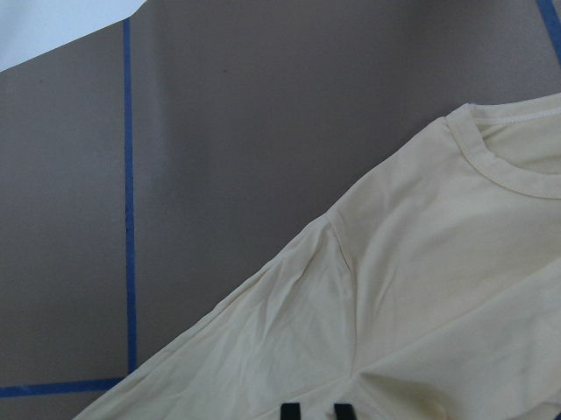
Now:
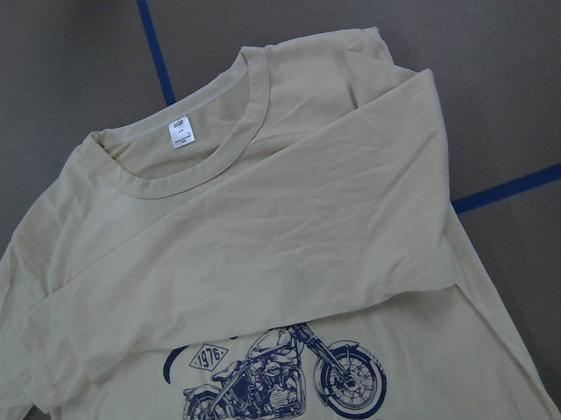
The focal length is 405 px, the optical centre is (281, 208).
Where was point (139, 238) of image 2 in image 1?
[523, 245]
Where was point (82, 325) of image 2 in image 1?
[424, 343]
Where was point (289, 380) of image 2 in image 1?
out of view
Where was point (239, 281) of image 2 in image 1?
out of view
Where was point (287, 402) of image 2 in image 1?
out of view
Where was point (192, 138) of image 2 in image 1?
out of view
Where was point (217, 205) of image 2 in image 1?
out of view
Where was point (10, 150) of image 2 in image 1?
[315, 114]
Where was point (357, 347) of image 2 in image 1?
out of view
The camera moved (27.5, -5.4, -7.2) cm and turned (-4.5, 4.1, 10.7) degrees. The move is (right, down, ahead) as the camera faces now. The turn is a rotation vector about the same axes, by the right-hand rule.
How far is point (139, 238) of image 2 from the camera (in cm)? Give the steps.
In image 1: (523, 245)
Lens distortion: small
With the camera's turn undone = (523, 245) rotated by (4.5, -4.1, -10.7) degrees = (485, 171)
Shift in x = 485 − 139 = 346 px
Pixels from centre = 485 − 281 = 204 px
Depth = (focal length × move right − pixels from centre × move ahead) ÷ shift = (405 × 27.5 − 204 × (-7.2)) ÷ 346 = (11137.5 − (-1468.8)) ÷ 346 = 12606.3 ÷ 346 = 36.4 cm
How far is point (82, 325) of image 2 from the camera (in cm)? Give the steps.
In image 1: (424, 343)
Lens distortion: small
With the camera's turn undone = (424, 343) rotated by (4.5, -4.1, -10.7) degrees = (408, 281)
Shift in x = 408 − 82 = 326 px
Pixels from centre = 408 − 281 = 127 px
Depth = (focal length × move right − pixels from centre × move ahead) ÷ shift = (405 × 27.5 − 127 × (-7.2)) ÷ 326 = (11137.5 − (-914.4)) ÷ 326 = 12051.9 ÷ 326 = 37.0 cm
